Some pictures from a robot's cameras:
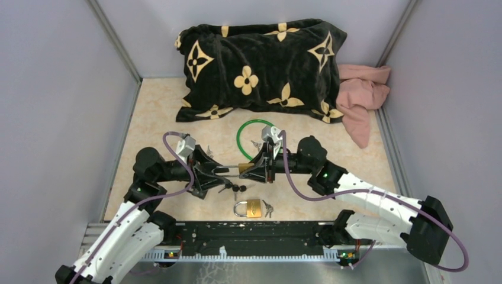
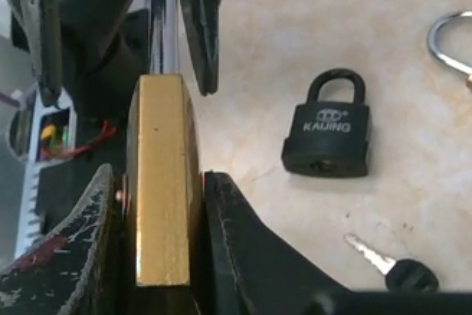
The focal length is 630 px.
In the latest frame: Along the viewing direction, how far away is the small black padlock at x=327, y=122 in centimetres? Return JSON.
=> {"value_cm": 42}
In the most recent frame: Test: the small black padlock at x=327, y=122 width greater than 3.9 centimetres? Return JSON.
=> {"value": true}
